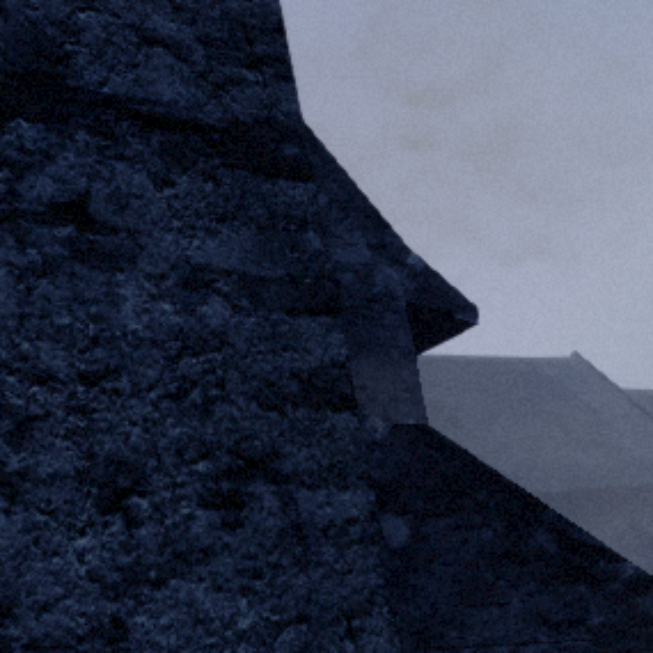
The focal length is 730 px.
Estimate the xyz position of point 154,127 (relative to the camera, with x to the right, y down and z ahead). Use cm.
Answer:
(-49, -55, 207)

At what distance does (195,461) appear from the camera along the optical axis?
1.76 meters

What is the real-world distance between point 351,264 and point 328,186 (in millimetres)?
646

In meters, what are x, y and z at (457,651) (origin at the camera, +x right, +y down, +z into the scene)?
(0.81, 2.09, 4.71)

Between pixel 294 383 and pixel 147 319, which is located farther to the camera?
pixel 294 383

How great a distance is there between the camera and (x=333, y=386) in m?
2.07

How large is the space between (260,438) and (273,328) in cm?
32

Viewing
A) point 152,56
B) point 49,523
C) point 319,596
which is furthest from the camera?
point 152,56

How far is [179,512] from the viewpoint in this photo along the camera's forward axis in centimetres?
169

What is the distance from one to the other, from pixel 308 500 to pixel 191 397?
0.41 meters

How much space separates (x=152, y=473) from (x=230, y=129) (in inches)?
42.1

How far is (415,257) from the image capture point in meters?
5.98

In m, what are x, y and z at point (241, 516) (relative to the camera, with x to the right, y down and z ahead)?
(-0.22, 0.48, 1.78)

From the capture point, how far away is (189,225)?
2.01m

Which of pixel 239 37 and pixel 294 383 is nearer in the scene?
pixel 294 383

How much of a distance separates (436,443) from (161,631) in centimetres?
370

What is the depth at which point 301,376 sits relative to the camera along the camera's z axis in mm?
2027

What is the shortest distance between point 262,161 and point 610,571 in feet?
12.2

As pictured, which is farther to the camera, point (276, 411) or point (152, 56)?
point (152, 56)

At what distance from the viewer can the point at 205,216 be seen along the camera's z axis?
2.05 m

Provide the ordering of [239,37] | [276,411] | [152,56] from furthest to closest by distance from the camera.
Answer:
[239,37] > [152,56] > [276,411]

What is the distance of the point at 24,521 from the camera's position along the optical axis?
4.88 ft

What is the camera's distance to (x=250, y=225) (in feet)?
6.97
